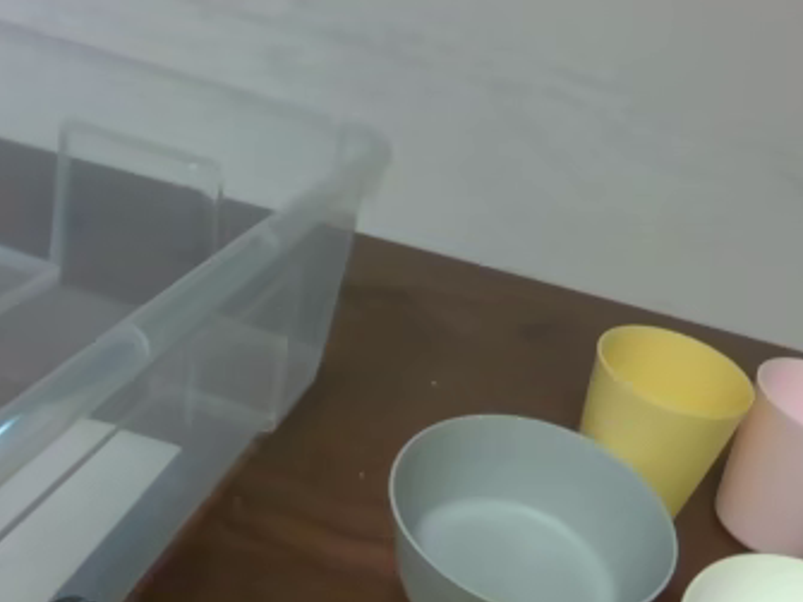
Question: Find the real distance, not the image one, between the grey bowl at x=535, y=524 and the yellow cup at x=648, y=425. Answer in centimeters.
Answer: 7.3 cm.

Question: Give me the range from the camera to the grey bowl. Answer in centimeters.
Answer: 37.0 cm.

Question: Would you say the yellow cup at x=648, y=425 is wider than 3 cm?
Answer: Yes.

